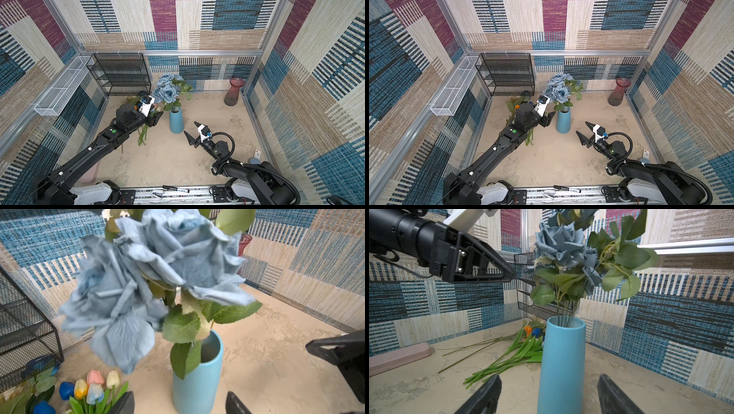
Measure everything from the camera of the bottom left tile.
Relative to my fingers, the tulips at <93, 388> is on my left.
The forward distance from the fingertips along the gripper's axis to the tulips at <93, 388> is 18 centimeters.
